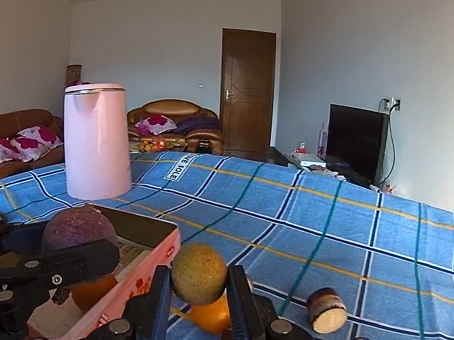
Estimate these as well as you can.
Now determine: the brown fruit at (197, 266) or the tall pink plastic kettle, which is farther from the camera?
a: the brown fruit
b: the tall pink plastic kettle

b

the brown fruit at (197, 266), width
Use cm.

2.2 cm

